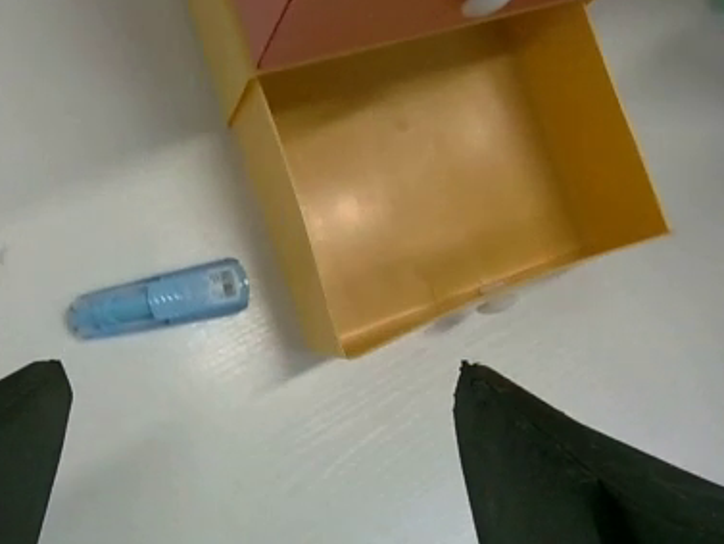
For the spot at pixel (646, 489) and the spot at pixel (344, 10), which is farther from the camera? the spot at pixel (344, 10)
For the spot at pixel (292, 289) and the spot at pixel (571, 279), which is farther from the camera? the spot at pixel (571, 279)
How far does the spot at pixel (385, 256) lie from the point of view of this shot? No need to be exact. 40 cm
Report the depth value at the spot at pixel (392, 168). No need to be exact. 41 cm
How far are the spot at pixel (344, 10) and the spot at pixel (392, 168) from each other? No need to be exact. 14 cm
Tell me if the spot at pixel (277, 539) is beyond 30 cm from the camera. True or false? true
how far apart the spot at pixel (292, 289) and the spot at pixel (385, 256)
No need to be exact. 6 cm
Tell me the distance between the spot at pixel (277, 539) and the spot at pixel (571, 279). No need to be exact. 22 cm
